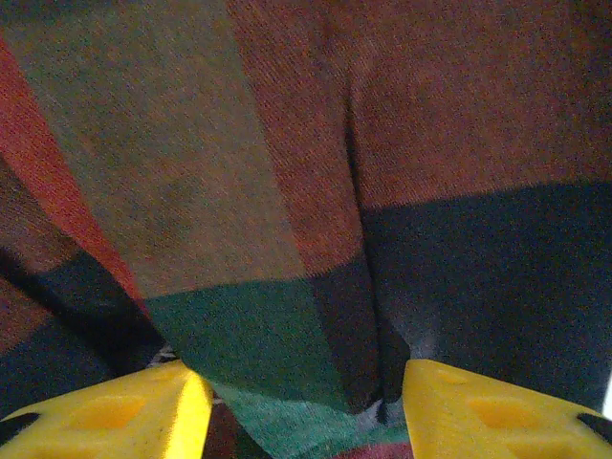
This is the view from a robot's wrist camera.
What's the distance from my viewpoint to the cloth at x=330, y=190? 0.070 m
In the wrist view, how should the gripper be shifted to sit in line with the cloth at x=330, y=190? right: 0.004 m, then up: 0.050 m
